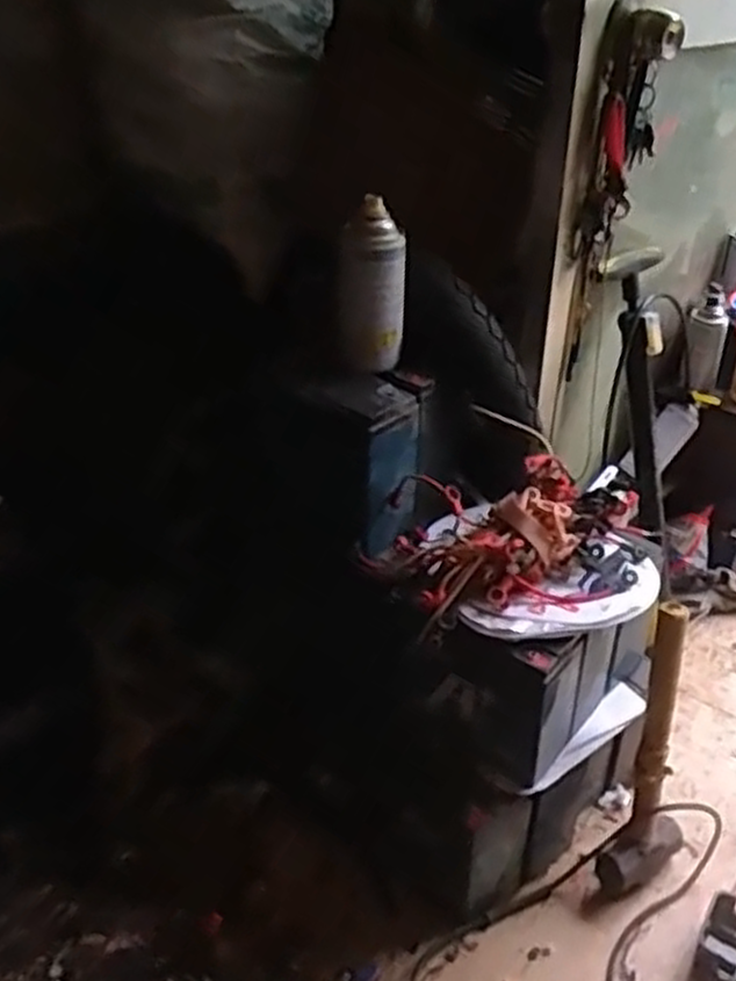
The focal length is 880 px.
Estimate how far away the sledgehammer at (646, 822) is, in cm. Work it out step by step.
Edge pixels: (686, 608), (613, 900)
Physical span parallel to the image plane ≈ 32.6 cm
Span in the image = √((686 - 613)² + (900 - 608)²) = 301 px
Distance from the camera = focal length · physical span / span in the image = 880 · 32.6 / 301 = 95.3 cm
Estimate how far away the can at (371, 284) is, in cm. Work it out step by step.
Edge pixels: (373, 195), (366, 373)
Physical span parallel to the image plane ≈ 18.4 cm
Span in the image = √((373 - 366)² + (373 - 195)²) = 178 px
Distance from the camera = focal length · physical span / span in the image = 880 · 18.4 / 178 = 91.0 cm
